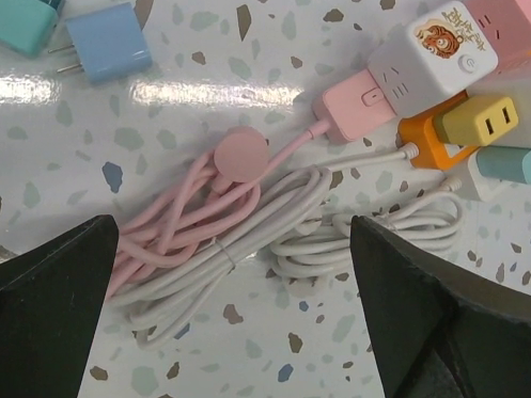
Question: A horizontal scan of the image sees the pink socket at (349, 104) before the white stickered cube at (432, 56). At which edge, left or right, does the scan finish?
Answer: right

Question: Turn the image a quarter turn anticlockwise: which of the orange socket at (427, 143) or the white stickered cube at (432, 56) is then nearer the right-hand edge?
Answer: the orange socket

Question: If the pink socket at (349, 104) slides left in the image, does the sideways gap between it and the yellow plug get smaller?
Answer: no

